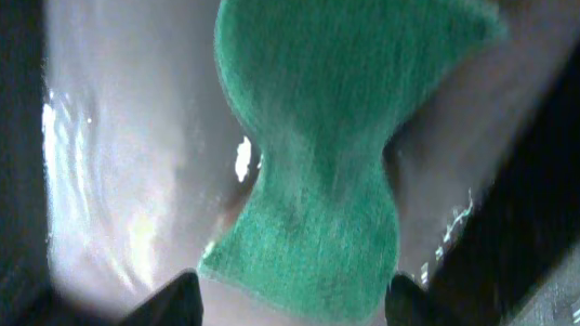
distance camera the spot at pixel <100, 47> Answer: 12.9 cm
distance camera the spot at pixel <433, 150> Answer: 12.5 cm
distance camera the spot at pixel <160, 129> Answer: 13.9 cm
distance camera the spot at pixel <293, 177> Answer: 9.9 cm
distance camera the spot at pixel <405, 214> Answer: 13.7 cm
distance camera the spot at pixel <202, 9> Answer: 11.8 cm
